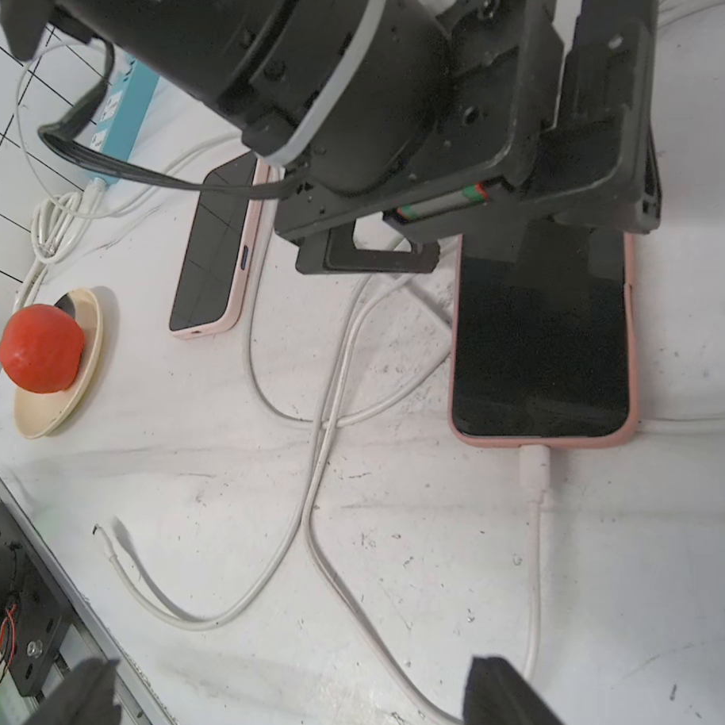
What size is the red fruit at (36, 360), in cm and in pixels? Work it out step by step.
True size ≈ 7.8 cm
Opposite edges: (27, 390), (55, 307)
Apparent size = sqrt((55 - 27)^2 + (390 - 307)^2) = 88 px
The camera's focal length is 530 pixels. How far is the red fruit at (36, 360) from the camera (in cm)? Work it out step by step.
Depth = focal length * true size / apparent size = 530 * 7.8 / 88 = 47.0 cm
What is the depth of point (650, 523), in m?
0.199
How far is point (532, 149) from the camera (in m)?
0.148
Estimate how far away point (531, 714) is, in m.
0.076
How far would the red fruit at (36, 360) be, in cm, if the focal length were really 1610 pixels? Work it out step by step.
Depth = focal length * true size / apparent size = 1610 * 7.8 / 88 = 142.7 cm
